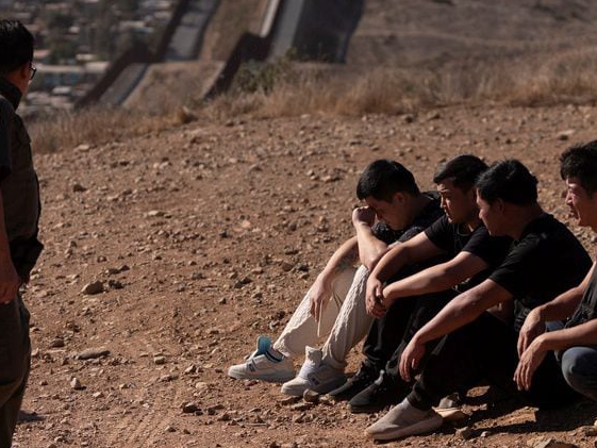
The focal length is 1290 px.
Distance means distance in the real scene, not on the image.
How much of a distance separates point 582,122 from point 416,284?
21.1ft

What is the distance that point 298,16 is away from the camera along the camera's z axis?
37.7 metres

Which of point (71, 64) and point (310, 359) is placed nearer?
point (310, 359)

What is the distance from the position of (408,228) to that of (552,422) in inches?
48.4

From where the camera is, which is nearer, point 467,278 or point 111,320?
point 467,278

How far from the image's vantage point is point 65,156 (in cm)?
1209

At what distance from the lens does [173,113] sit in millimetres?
13260

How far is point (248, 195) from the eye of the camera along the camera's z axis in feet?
32.5

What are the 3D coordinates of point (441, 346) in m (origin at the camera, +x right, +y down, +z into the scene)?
(0.59, 0.50, 5.27)

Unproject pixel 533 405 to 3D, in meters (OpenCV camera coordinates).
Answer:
(0.99, 0.77, 5.38)

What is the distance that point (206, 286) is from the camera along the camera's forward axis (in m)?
8.02

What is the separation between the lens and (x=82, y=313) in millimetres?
7808

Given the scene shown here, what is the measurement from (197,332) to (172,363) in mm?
532

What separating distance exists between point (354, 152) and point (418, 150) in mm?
543

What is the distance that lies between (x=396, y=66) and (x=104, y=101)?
6.42m

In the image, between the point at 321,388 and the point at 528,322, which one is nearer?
the point at 528,322

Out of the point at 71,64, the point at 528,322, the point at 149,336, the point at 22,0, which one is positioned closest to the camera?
the point at 528,322

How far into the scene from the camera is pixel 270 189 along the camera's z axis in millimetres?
9961

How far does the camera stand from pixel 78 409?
242 inches

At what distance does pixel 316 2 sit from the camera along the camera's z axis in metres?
40.2

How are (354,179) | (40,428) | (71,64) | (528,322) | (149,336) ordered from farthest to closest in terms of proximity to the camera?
1. (71,64)
2. (354,179)
3. (149,336)
4. (40,428)
5. (528,322)

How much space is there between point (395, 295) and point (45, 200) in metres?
5.60

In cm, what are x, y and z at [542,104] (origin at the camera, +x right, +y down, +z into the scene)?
(237, -116, 1244)
